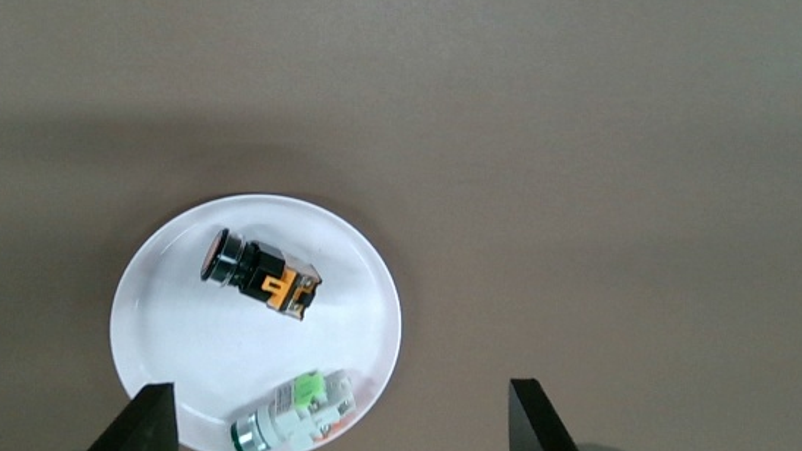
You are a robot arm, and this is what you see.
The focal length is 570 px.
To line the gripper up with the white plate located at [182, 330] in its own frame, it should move 4.6 inches to the left and 2.3 inches down.
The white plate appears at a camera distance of 14.7 inches.
